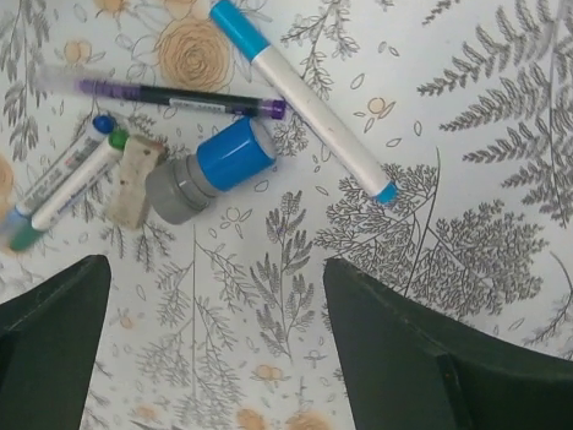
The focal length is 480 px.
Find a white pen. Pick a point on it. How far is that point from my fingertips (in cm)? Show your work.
Where the fingertips would meet: at (216, 267), depth ~ 14.9 cm
White pen: at (239, 30), depth ~ 22.1 cm
Ahead = object depth - fingertip depth = 22.1 - 14.9 = 7.2 cm
Right of the fingertips ~ 1.0 cm
Down from the fingertips ~ -10.0 cm
Total distance = sqrt(ahead**2 + right**2 + down**2) = sqrt(7.2**2 + 1.0**2 + (-10.0)**2) = 12.4 cm
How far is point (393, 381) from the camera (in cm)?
9.1
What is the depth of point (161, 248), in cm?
29.1
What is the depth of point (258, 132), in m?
0.228
